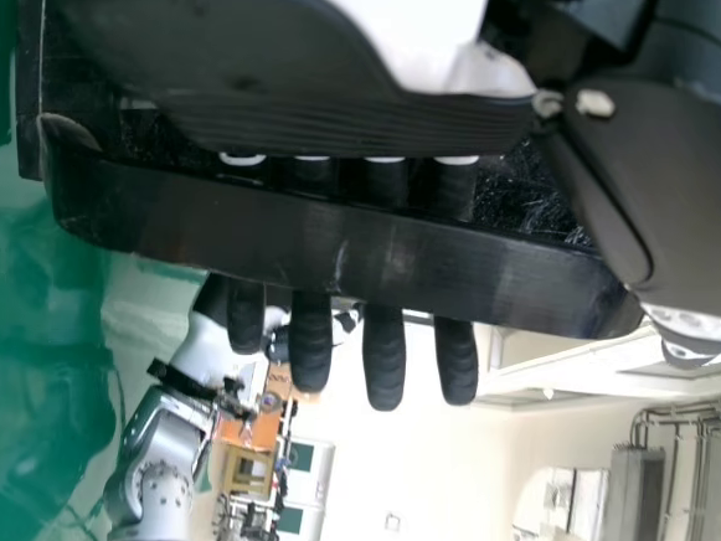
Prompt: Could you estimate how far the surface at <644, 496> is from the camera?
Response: 315.9 cm

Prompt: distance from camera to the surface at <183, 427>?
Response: 33.8 cm

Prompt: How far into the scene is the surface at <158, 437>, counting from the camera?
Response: 31.9 cm

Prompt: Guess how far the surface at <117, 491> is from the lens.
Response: 27.7 cm

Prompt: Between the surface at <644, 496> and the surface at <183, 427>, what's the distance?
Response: 403.7 cm

